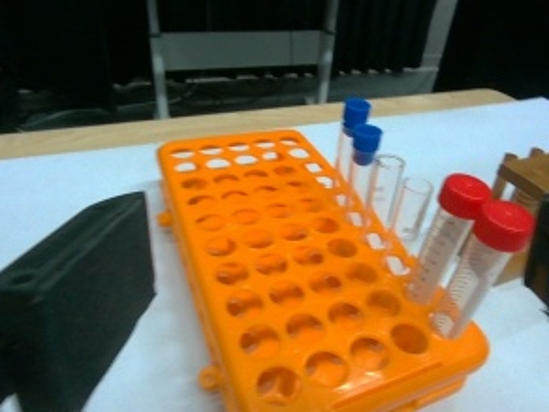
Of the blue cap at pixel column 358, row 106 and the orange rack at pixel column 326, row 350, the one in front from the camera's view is the orange rack.
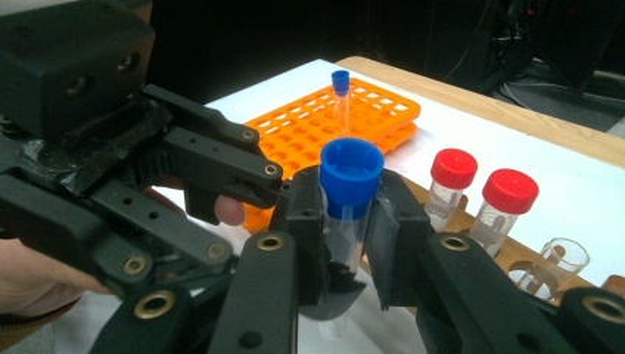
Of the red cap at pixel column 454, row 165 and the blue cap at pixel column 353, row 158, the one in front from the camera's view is the blue cap.
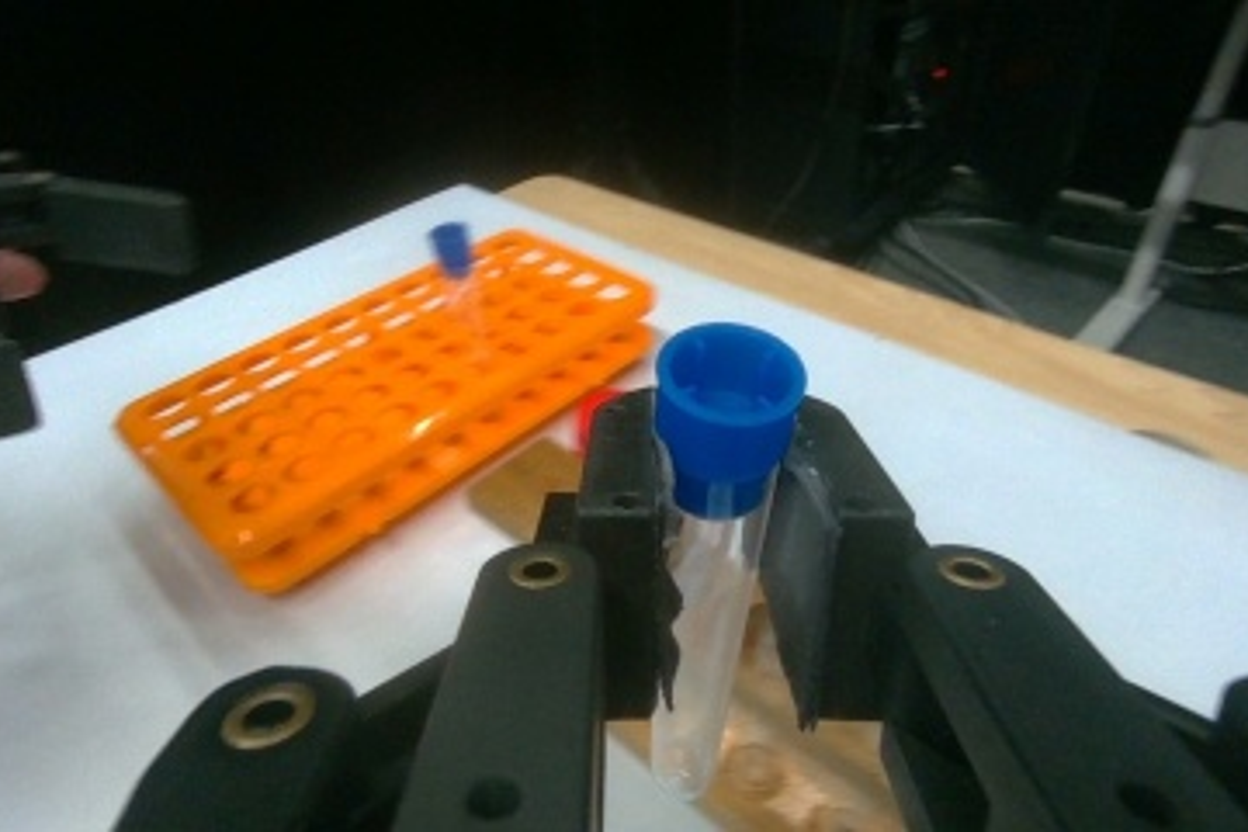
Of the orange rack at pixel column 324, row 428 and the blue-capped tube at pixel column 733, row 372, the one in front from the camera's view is the blue-capped tube.
